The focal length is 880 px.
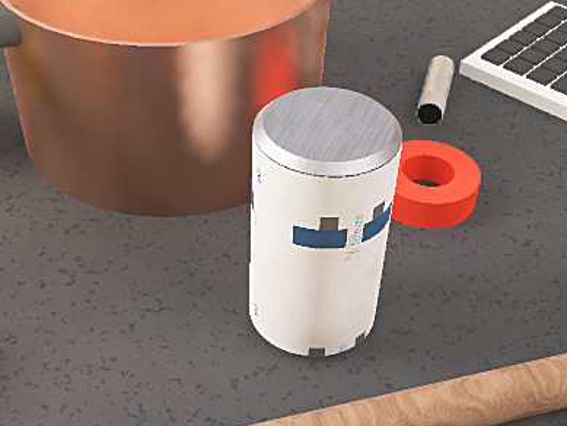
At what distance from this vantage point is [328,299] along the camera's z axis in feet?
1.359

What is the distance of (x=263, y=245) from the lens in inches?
16.17

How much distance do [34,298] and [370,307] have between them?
180 mm

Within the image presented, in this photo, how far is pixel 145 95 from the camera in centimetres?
46.8

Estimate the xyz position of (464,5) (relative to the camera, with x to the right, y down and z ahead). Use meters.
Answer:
(0.150, -0.172, 0.748)

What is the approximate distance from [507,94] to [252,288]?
292 mm

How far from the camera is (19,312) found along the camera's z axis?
0.461 m

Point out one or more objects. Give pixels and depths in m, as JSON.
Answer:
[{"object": "battery", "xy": [435, 91], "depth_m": 0.609}, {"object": "pot", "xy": [123, 95], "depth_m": 0.470}]

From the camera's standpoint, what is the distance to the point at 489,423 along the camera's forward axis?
40.4 centimetres

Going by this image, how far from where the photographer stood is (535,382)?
40.7cm

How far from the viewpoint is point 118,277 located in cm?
48.4

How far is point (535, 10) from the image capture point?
745 millimetres

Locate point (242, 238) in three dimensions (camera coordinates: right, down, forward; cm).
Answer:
(-2.4, 1.5, 51.3)
